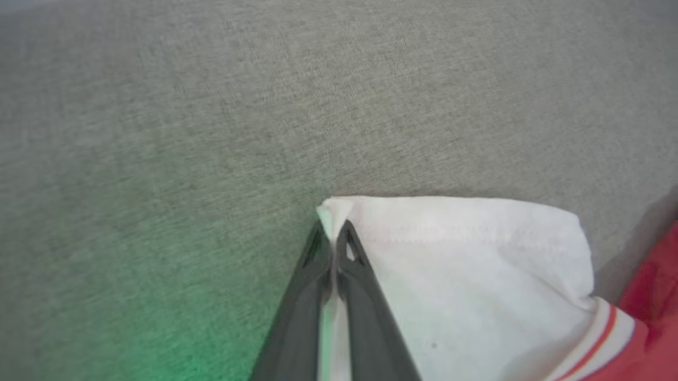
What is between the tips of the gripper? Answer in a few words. A pinch of white cloth
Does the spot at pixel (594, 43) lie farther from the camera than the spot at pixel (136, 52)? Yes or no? yes
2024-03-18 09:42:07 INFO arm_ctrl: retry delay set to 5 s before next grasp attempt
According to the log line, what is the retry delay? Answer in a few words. 5 s
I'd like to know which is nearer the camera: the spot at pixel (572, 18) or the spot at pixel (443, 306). spot at pixel (443, 306)
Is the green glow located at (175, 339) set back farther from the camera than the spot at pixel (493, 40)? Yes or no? no
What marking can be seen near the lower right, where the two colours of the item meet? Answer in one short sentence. There is a white band with a thin red stripe running along it.
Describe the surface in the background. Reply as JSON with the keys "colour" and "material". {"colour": "grey", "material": "woven fabric"}
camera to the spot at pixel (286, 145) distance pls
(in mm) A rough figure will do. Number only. 113
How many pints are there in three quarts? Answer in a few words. 6 pints
